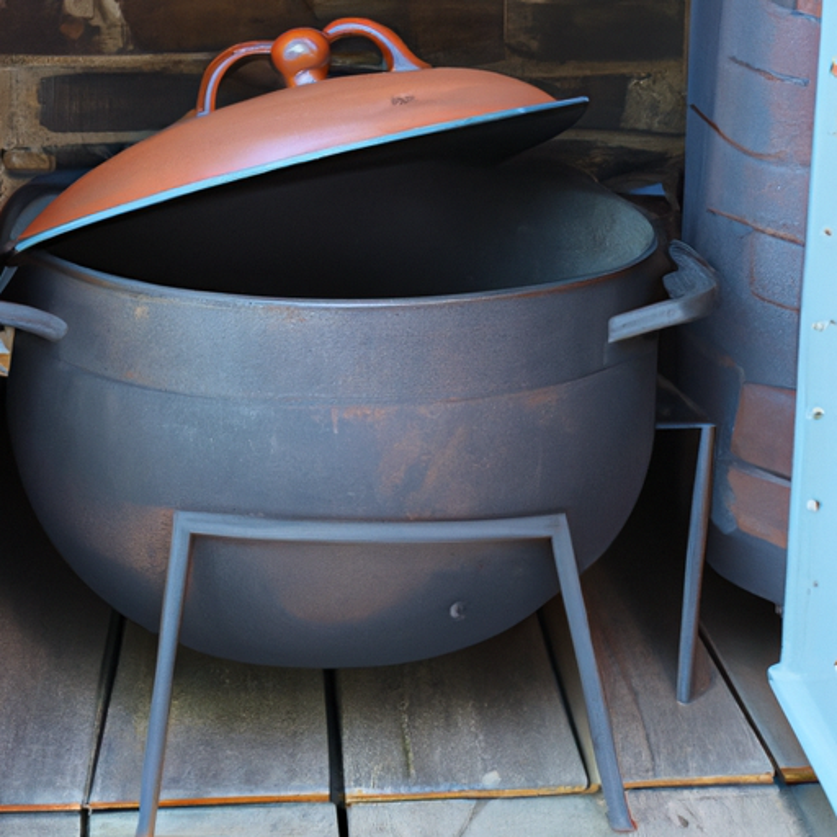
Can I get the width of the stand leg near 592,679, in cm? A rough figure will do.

1 centimeter

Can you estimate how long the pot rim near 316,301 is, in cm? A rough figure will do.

40 centimeters

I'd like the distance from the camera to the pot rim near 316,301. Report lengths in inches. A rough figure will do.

41 inches

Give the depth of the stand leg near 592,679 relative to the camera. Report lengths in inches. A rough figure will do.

44 inches

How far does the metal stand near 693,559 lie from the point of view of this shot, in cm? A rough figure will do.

123 centimeters

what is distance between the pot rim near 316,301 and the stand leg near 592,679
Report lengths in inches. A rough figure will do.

12 inches

